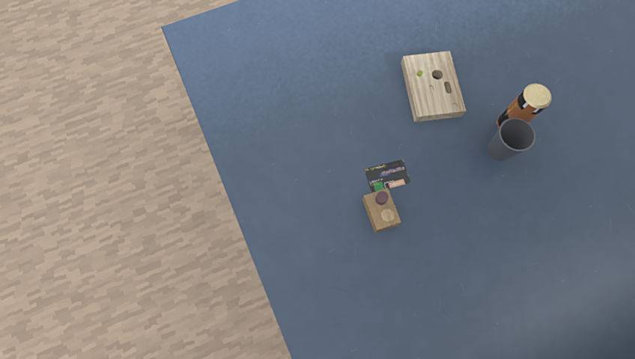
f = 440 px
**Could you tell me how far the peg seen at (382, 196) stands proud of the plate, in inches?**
0.8

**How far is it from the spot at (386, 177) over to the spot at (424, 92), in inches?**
8.2

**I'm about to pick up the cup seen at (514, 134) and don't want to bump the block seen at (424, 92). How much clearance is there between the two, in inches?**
3.1

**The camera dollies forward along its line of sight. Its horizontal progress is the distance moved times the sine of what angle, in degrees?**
18

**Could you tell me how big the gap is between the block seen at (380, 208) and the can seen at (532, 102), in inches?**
11.4

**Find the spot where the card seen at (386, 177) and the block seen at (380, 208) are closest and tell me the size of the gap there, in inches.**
0.2

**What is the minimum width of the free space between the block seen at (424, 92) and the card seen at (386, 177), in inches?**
3.7

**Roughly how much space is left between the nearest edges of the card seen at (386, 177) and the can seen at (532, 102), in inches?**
8.8

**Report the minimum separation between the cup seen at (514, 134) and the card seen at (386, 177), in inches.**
7.1

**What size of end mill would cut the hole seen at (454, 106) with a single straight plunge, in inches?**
0.6

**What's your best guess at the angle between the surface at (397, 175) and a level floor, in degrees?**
0

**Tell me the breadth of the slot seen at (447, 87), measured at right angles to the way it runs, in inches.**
0.5

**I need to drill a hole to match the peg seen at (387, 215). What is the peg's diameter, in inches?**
1.0

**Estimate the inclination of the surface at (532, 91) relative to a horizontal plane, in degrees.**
1

